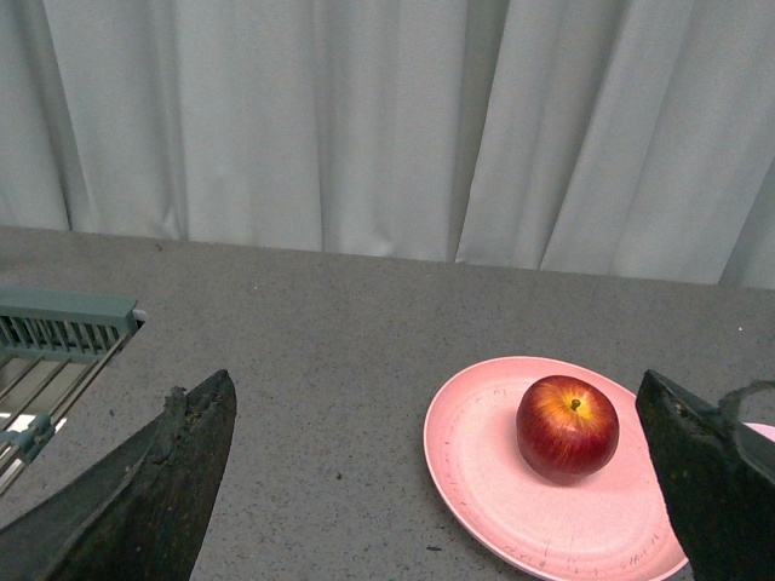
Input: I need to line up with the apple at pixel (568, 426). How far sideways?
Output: I'd say 13.1 cm to the right.
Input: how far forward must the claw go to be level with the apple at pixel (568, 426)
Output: 19.3 cm in the pointing direction.
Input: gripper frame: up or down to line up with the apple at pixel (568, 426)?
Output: Go down.
